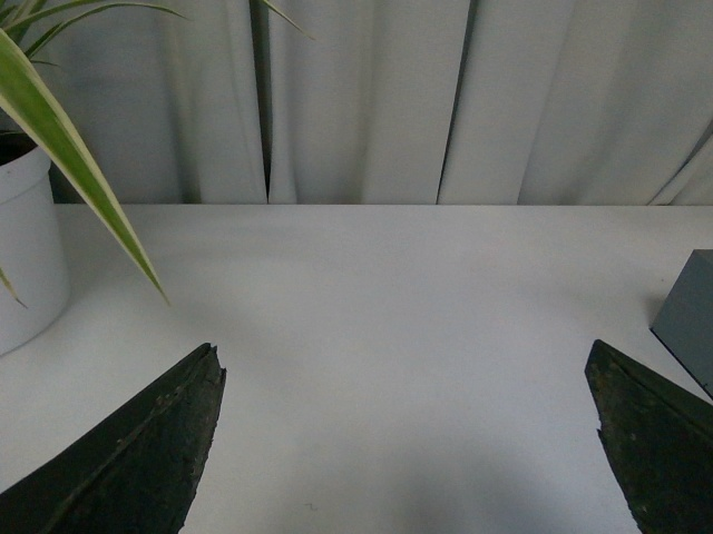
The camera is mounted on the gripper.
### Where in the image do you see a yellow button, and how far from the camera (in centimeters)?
This image doesn't seem to have a yellow button in it.

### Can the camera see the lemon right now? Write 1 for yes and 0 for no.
0

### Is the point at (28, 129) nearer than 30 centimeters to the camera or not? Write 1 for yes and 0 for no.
1

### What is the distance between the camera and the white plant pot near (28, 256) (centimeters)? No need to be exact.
31 centimeters.

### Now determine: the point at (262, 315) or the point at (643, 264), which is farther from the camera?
The point at (643, 264).

